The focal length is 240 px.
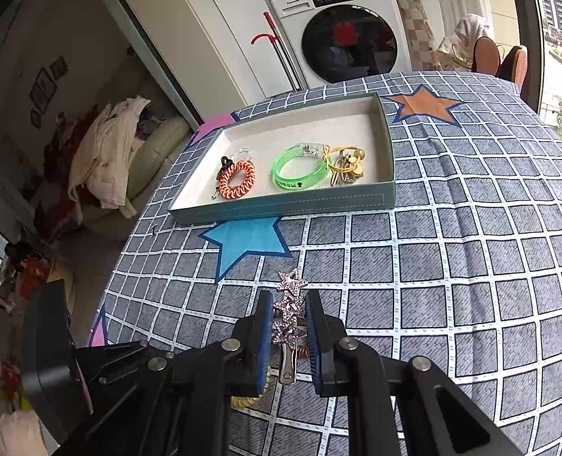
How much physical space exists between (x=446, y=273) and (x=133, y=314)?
36.9 centimetres

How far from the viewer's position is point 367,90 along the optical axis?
1.304 ft

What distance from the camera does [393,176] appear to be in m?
0.20

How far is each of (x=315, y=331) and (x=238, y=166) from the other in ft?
0.93

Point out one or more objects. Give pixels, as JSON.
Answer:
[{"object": "star hair clip", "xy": [290, 311]}]

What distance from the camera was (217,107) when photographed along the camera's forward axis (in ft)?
3.56

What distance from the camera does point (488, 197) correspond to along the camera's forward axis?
17.9cm

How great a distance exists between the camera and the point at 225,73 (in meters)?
0.93

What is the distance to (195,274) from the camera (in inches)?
10.69

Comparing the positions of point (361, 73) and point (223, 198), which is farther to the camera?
point (361, 73)

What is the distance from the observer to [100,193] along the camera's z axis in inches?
38.76

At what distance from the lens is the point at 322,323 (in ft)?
0.30

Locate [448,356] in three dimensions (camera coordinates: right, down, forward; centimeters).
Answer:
(11.8, 9.0, 12.3)

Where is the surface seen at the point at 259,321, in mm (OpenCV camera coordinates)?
(-9, 40, 98)

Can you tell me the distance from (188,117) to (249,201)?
45.57 inches

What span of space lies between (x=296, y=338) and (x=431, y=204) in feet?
0.59

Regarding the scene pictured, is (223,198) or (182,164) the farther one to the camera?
(182,164)

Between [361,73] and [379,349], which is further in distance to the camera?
[361,73]
